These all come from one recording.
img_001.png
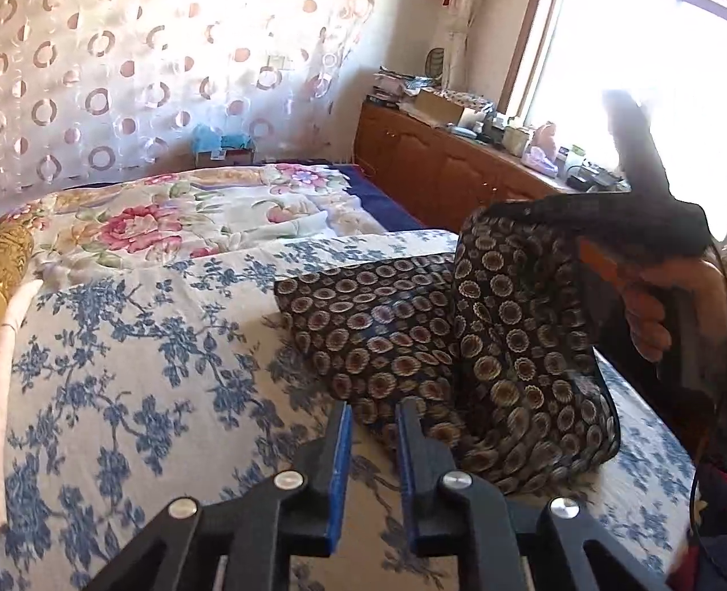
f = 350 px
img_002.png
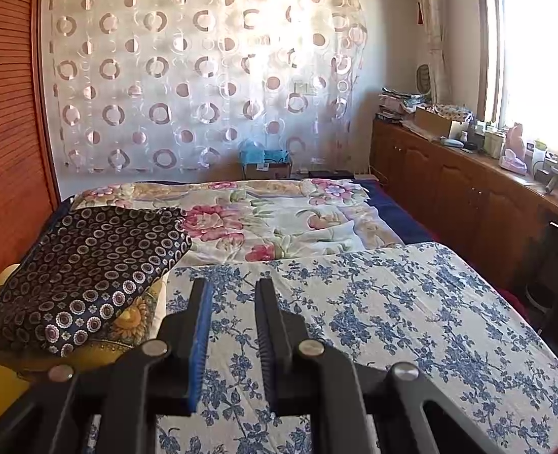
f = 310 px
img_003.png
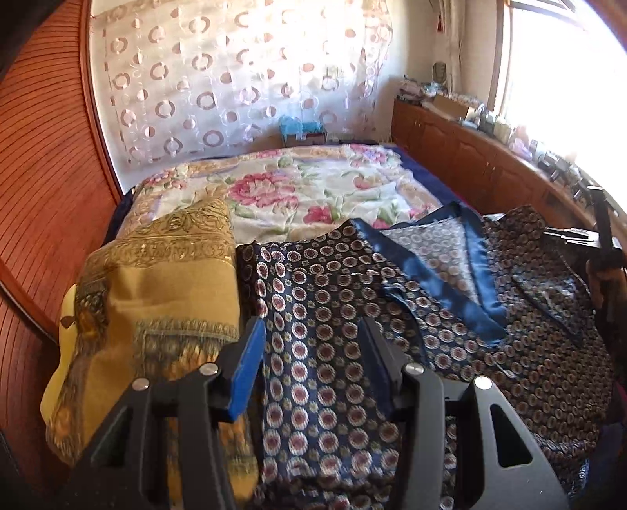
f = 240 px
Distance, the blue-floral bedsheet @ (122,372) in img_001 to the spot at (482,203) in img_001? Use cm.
151.8
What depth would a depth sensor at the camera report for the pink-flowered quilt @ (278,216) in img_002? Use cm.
125.8
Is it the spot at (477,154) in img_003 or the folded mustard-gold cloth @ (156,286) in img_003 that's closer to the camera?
folded mustard-gold cloth @ (156,286) in img_003
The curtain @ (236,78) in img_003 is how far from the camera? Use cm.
128.8
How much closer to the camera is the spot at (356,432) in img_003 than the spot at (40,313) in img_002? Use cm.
8.5
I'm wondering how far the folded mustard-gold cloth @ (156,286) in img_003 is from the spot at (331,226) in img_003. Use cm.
61.5
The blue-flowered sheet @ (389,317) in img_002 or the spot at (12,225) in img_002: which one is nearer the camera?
blue-flowered sheet @ (389,317) in img_002
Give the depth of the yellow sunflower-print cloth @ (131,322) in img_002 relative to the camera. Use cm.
28.1
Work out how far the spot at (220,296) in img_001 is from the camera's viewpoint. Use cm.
28.2
